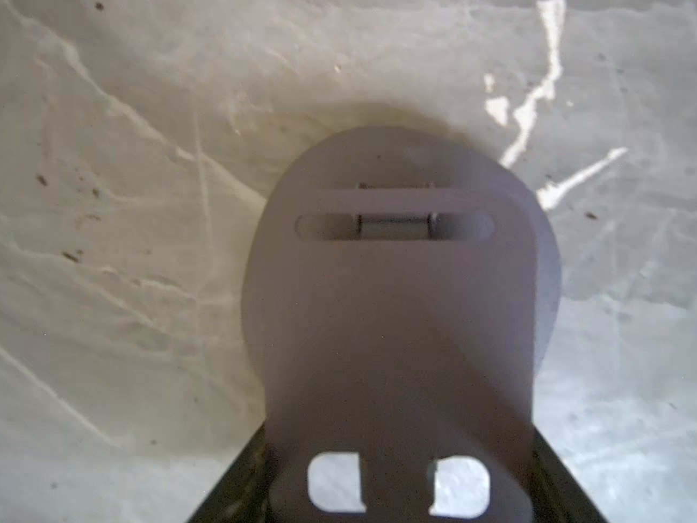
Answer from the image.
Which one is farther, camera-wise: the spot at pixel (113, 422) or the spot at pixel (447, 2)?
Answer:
The spot at pixel (113, 422).
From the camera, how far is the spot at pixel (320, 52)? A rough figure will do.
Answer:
About 10 centimetres.
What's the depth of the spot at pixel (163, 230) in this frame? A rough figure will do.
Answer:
About 10 centimetres.
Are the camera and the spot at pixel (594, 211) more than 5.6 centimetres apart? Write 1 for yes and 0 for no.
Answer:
1
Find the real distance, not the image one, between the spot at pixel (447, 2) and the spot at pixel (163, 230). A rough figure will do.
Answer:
About 10 centimetres.
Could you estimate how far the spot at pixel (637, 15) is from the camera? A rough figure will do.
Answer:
About 9 centimetres.
